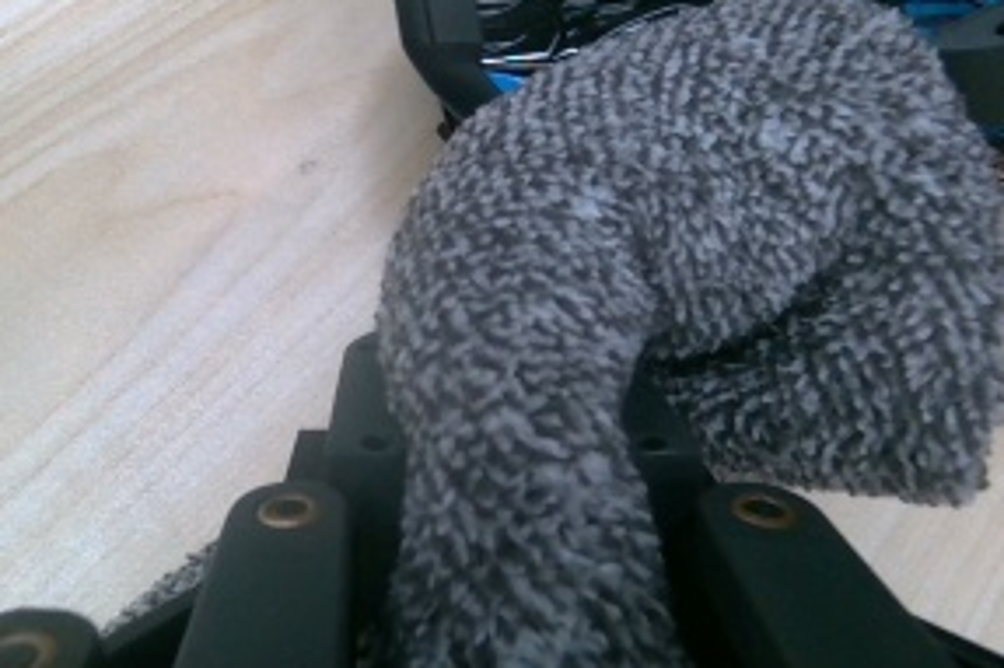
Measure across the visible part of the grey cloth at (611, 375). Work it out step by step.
Real size ≈ 6.2 cm
Opposite edges: (388, 367), (1003, 390)
Size in pixels = √((1003 - 388)² + (390 - 367)²) = 615 px
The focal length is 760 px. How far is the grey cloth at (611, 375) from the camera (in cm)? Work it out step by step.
Depth = focal length · real size / size in pixels = 760 · 6.2 / 615 = 7.7 cm
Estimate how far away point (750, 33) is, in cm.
8.0
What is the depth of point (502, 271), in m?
0.076
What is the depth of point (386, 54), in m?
0.157
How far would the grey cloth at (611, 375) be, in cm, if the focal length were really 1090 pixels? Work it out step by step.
Depth = focal length · real size / size in pixels = 1090 · 6.2 / 615 = 11.0 cm
